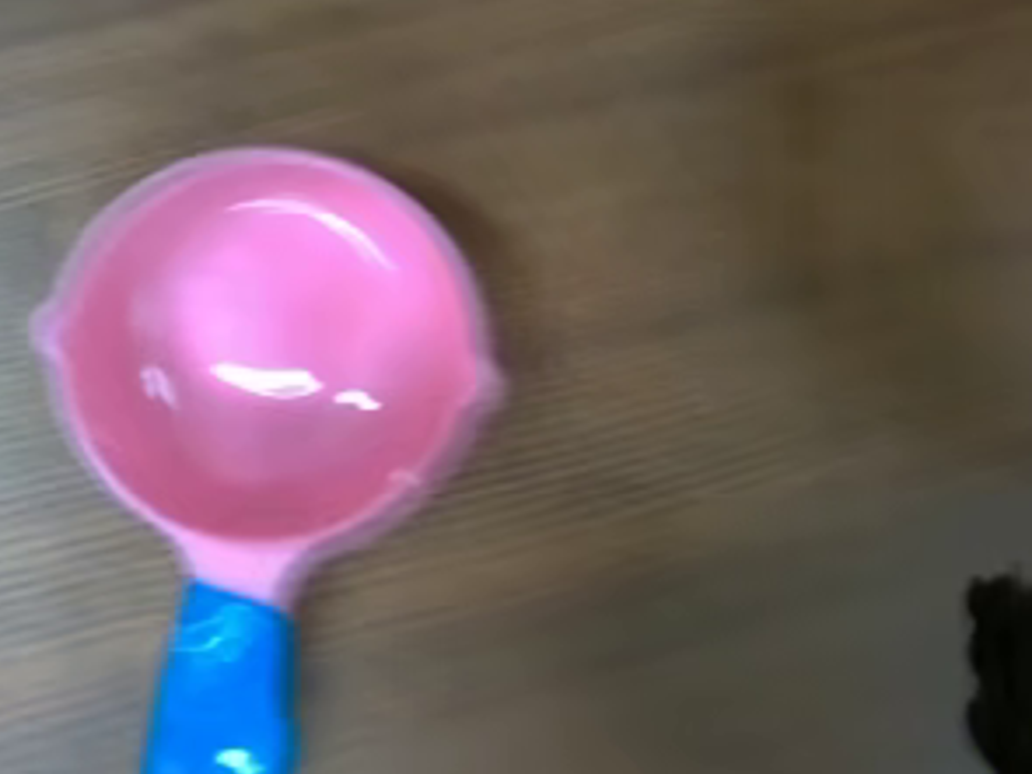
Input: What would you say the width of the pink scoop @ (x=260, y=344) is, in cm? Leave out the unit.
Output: 7.2
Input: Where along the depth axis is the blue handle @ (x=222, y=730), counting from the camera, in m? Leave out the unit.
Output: 0.209
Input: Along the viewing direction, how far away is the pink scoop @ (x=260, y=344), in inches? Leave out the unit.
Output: 8.8
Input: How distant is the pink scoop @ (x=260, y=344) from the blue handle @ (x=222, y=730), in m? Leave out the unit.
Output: 0.071
